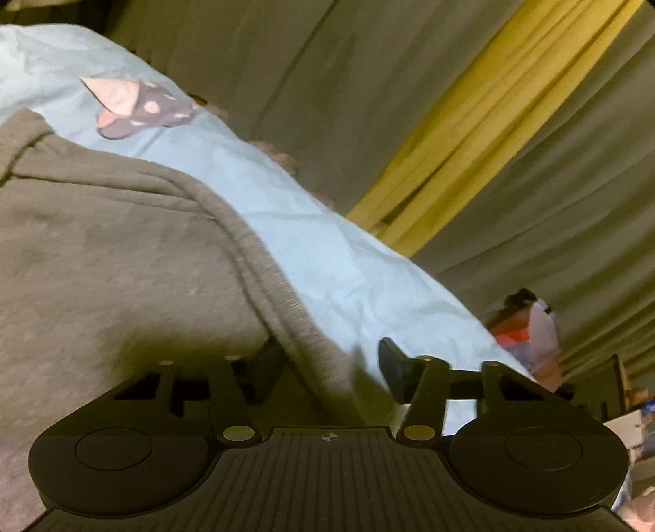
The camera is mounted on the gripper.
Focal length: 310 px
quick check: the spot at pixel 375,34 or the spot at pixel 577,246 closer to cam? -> The spot at pixel 375,34
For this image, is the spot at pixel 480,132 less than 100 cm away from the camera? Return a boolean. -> True
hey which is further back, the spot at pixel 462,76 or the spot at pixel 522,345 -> The spot at pixel 522,345
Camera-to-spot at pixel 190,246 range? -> 13.7 cm
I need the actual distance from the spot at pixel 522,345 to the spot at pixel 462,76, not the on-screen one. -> 77.0 cm
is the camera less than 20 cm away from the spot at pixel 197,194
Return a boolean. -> True
